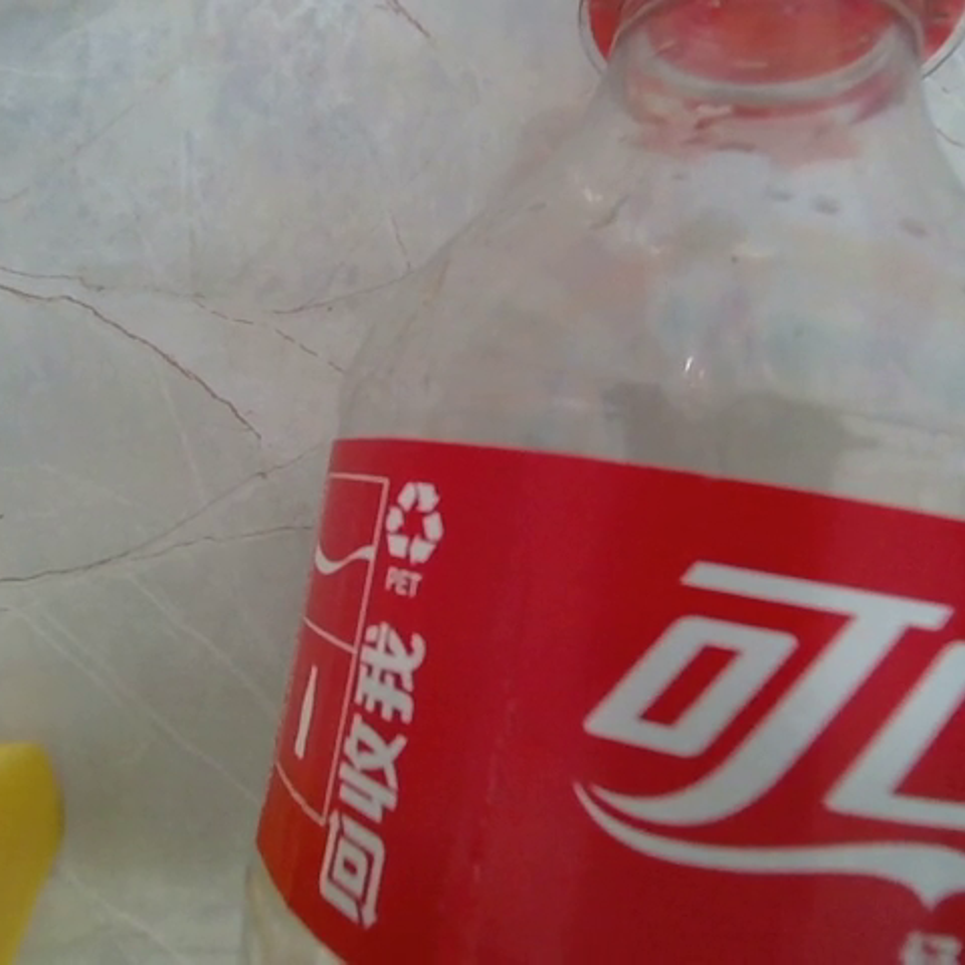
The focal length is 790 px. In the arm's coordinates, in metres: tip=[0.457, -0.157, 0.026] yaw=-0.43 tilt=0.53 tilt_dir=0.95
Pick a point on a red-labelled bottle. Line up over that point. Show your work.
Red-labelled bottle: pixel (676, 664)
Going straight down, the gripper lands at: (449, 783)
Offset right in the picture ≈ 0.010 m
Offset up in the picture ≈ 0.021 m
Picture right, in the arm's axes = (cos(yaw), sin(yaw)) = (cos(-0.43), sin(-0.43)) = (0.909, -0.417)
Picture up, in the arm's axes = (-sin(yaw), cos(yaw)) = (0.417, 0.909)
Move = offset right * picture right + offset up * picture up = 0.010 * (0.909, -0.417) + 0.021 * (0.417, 0.909) = (0.018, 0.015) m
New position = tip + move = (0.457, -0.157) + (0.018, 0.015) = (0.475, -0.142) m
Distance to move = sqrt(0.018^2 + 0.015^2) = 0.023 m
Lined up already (within 0.02 m)? 0.023 >= 0.02, so no
